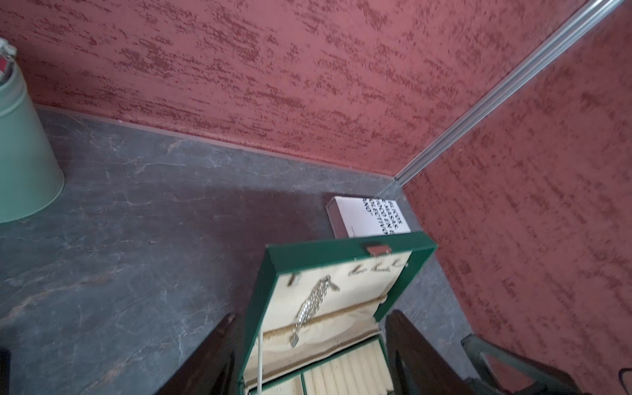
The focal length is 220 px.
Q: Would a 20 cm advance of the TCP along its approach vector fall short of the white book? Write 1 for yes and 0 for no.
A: 1
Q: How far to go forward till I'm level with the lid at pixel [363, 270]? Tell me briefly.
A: Approximately 14.5 cm.
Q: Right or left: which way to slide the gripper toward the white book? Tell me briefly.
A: Right, I think.
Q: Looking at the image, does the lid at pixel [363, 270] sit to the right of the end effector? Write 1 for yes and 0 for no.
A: 1
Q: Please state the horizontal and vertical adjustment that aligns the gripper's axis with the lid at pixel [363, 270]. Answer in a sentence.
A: It's 6.2 cm to the right and 11.4 cm down in the gripper's frame.
